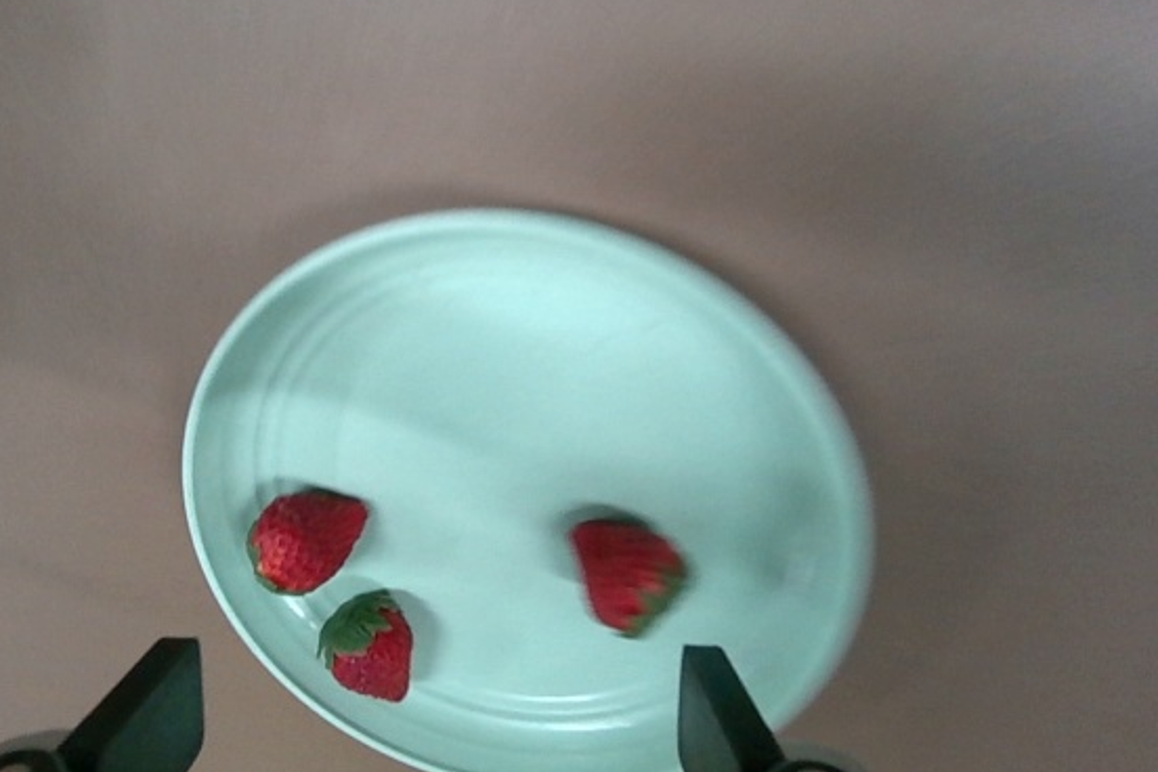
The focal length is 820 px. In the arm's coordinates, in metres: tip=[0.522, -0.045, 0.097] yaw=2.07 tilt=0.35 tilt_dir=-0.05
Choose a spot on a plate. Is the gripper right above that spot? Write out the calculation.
Plate: pixel (739, 397)
Spot straight below the gripper: (516, 471)
Offset right in the picture: about 0.063 m
Offset up in the picture: about 0.030 m
Picture right, in the arm's axes = (cos(yaw), sin(yaw)) = (cos(2.07), sin(2.07)) = (-0.479, 0.878)
Picture up, in the arm's axes = (-sin(yaw), cos(yaw)) = (-0.878, -0.479)
Move = offset right * picture right + offset up * picture up = 0.063 * (-0.479, 0.878) + 0.030 * (-0.878, -0.479) = (-0.057, 0.041) m
Goal = tip + move = (0.522, -0.045) + (-0.057, 0.041) = (0.465, -0.004) m
Length of the move = sqrt((-0.057)^2 + 0.041^2) = 0.070 m
Lined up (within 0.02 m)? 0.070 >= 0.02, so no
